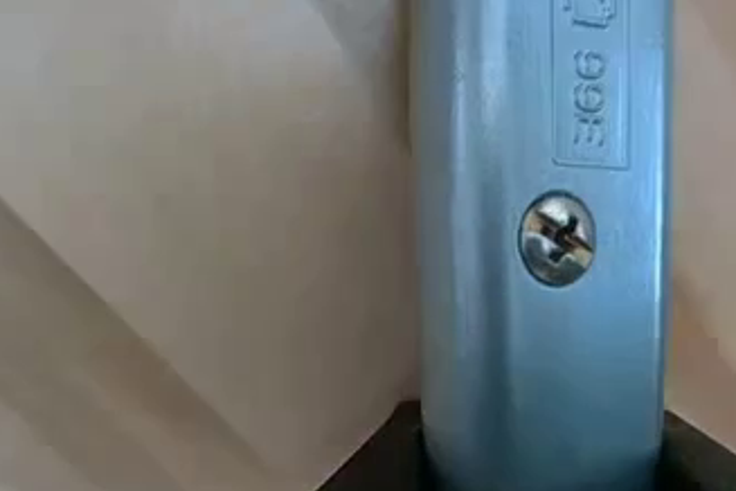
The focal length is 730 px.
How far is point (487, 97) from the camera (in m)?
0.076
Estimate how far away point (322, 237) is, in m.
0.099
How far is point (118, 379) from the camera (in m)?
0.097
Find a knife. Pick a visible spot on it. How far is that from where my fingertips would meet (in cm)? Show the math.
Where the fingertips would meet: pixel (532, 437), depth ≈ 10.9 cm
Knife: pixel (539, 244), depth ≈ 7.7 cm
Forward = object depth - fingertip depth = 7.7 - 10.9 = -3.2 cm
Right of the fingertips ≈ -0.2 cm
Down from the fingertips ≈ -2.6 cm
Total distance = sqrt(forward^2 + right^2 + down^2) = sqrt((-3.2)^2 + (-0.2)^2 + (-2.6)^2) = 4.1 cm
